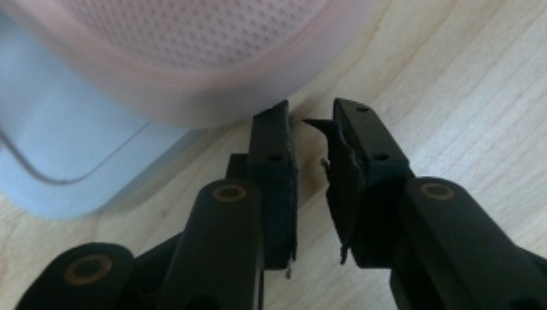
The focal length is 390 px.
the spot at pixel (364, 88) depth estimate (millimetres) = 118
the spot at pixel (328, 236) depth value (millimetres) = 118
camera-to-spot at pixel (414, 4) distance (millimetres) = 118
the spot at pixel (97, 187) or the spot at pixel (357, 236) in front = spot at pixel (357, 236)
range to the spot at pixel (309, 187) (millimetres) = 118
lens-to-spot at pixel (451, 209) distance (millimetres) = 70
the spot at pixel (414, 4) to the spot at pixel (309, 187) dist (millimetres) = 66
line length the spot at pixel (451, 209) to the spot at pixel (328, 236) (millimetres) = 53
